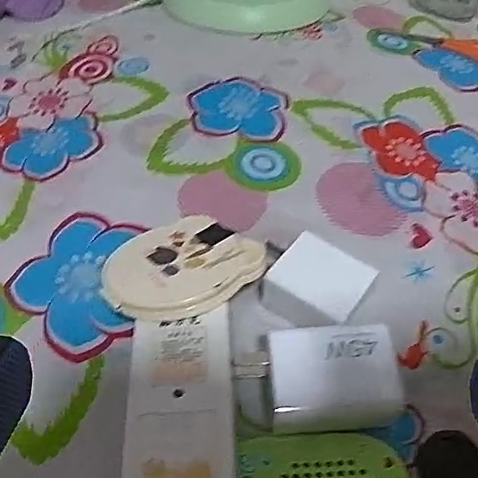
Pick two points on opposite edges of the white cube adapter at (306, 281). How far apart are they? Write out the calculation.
Real size ≈ 4.6 cm
Edges: (274, 260), (354, 312)
Apparent size = √((354 − 274)² + (312 − 260)²) = 95 px
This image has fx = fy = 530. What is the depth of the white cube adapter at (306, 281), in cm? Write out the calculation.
Depth = focal length × real size / apparent size = 530 × 4.6 / 95 = 25.7 cm
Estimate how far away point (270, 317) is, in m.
0.262
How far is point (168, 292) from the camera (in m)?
0.236
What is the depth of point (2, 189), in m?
0.317
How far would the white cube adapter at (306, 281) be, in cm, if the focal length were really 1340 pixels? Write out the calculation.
Depth = focal length × real size / apparent size = 1340 × 4.6 / 95 = 64.9 cm
